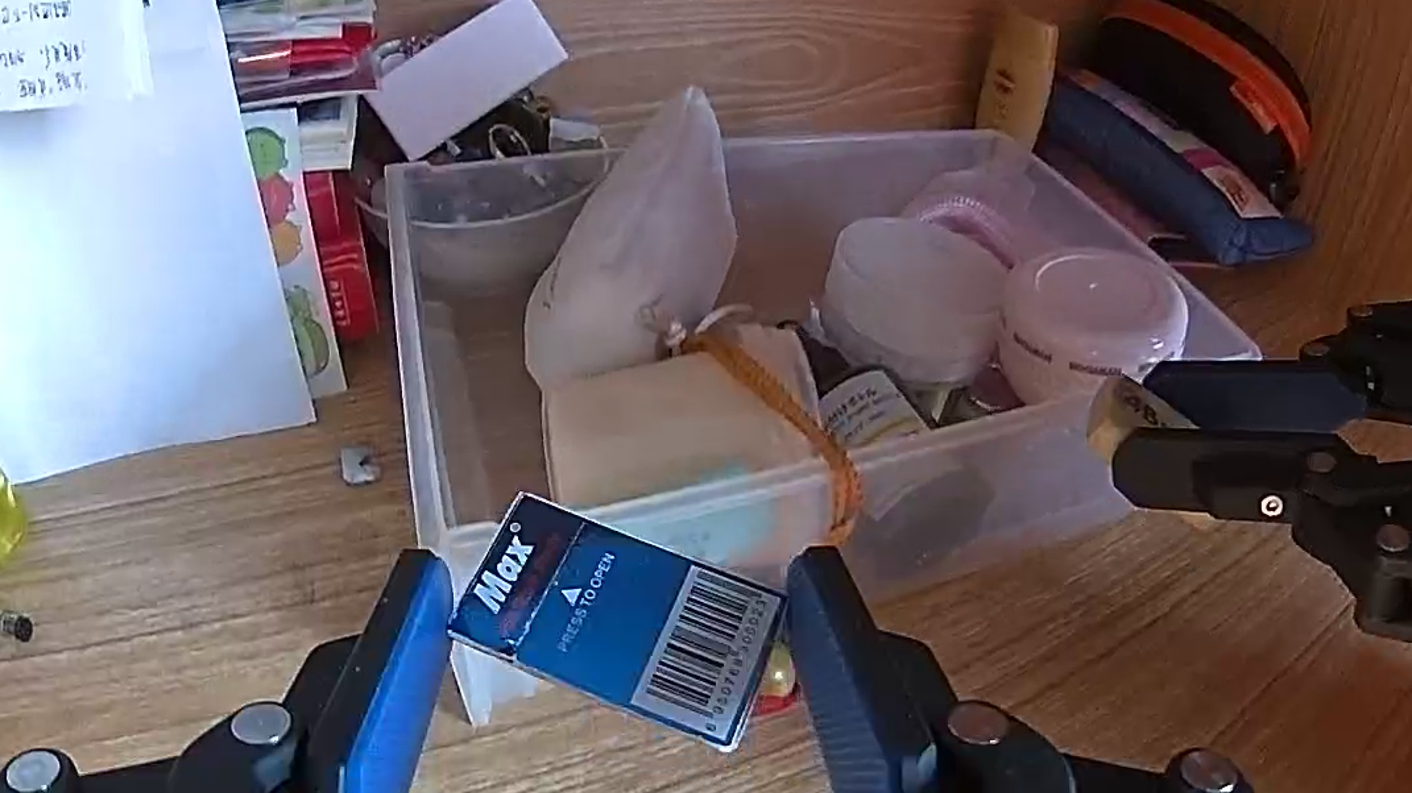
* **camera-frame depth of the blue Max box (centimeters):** 11.5
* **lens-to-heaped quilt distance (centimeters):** can't see any heaped quilt
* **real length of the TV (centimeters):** no TV visible
